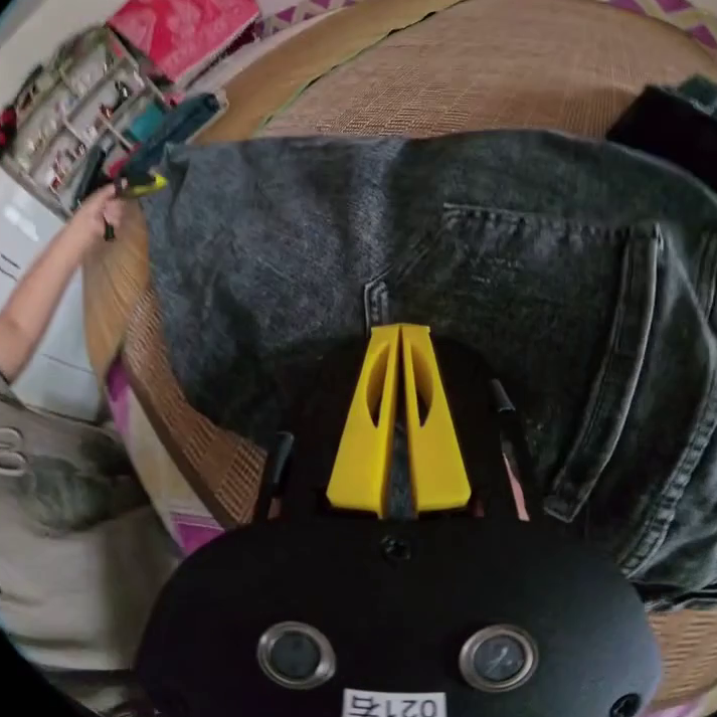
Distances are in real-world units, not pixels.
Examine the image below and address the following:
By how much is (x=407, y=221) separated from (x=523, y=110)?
0.769ft

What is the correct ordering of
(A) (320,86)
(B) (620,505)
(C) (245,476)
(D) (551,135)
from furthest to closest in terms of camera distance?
(A) (320,86), (C) (245,476), (D) (551,135), (B) (620,505)

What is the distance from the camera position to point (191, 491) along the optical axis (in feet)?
0.857

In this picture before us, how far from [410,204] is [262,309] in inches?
5.79

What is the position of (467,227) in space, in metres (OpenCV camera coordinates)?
(0.068, -0.084, 0.161)

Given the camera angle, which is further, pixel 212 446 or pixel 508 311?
pixel 212 446

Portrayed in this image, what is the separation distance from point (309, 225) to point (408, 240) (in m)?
0.102

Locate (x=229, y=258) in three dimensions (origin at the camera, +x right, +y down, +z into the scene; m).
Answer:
(-0.139, -0.100, 0.276)

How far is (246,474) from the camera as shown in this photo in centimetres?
22.9

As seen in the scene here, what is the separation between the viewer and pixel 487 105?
9.19 inches

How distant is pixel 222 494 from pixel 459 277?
26.9cm

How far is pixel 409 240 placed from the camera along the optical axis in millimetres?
195

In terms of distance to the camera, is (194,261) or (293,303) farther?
(194,261)

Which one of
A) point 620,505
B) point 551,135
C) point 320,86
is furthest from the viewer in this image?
point 320,86

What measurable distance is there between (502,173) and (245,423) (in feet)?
0.882

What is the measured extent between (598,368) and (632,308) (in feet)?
0.129

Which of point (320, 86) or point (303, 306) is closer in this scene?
point (303, 306)

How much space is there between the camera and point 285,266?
0.238 m

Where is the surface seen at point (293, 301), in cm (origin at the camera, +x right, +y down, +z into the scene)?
(-5.3, -4.5, 22.3)

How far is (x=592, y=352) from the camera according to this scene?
0.113m

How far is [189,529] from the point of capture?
25.7 centimetres

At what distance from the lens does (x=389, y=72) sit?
33.8 centimetres

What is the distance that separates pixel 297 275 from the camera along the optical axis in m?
0.230
